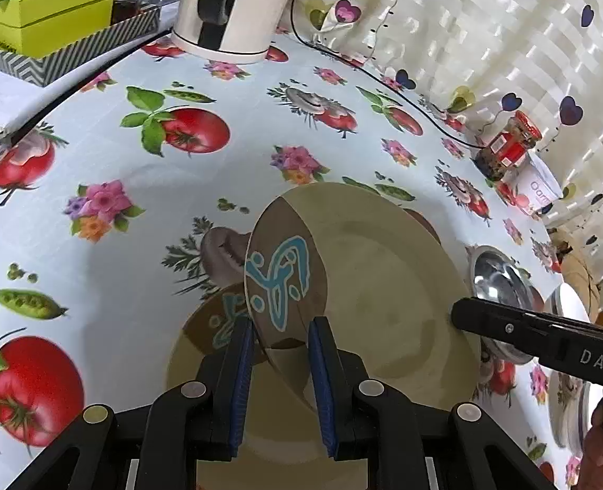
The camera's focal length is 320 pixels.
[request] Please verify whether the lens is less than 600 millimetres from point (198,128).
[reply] yep
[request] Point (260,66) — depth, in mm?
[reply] 396
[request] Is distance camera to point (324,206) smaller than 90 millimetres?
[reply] nope
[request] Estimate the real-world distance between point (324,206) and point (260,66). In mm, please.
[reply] 322
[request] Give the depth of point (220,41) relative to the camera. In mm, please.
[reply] 340
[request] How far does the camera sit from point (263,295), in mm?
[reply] 127
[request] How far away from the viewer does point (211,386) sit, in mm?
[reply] 81
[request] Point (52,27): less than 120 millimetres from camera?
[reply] nope
